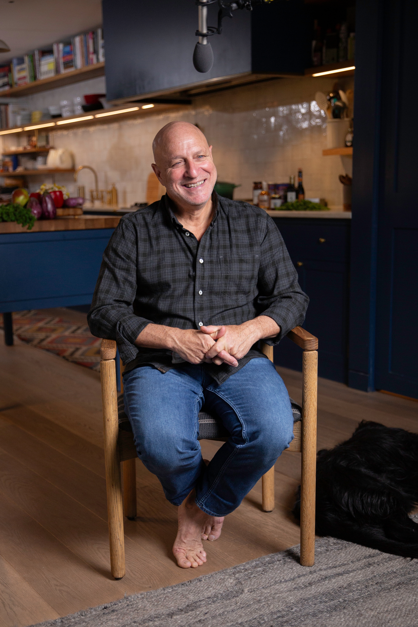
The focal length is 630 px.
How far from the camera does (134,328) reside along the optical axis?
171 cm

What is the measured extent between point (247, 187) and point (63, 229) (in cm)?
195

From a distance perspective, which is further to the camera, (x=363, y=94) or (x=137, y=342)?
(x=363, y=94)

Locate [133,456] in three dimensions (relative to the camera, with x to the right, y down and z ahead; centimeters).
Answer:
(-21, 39, 172)

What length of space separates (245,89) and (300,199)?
1112mm

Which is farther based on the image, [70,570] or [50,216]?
[50,216]

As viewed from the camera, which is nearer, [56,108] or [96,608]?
[96,608]

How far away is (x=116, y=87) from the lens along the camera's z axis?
4.85 metres

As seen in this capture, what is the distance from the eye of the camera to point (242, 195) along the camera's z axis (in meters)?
4.68

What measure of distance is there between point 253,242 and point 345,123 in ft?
6.60

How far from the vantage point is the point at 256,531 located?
1969 millimetres

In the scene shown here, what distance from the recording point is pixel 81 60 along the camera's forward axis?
230 inches

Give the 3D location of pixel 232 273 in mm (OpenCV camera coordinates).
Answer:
(68, -119, 1849)

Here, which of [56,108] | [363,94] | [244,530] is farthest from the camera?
[56,108]

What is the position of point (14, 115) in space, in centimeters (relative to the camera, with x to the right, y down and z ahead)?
(-225, -229, 727)

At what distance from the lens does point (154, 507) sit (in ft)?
7.06

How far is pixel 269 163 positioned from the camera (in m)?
4.42

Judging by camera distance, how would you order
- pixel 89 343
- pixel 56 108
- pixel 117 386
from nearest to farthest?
pixel 117 386 → pixel 89 343 → pixel 56 108

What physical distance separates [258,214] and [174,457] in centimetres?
78

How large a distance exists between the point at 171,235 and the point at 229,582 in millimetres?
979

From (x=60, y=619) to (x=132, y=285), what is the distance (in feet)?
2.93

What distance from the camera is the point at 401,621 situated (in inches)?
59.5

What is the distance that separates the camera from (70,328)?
512cm
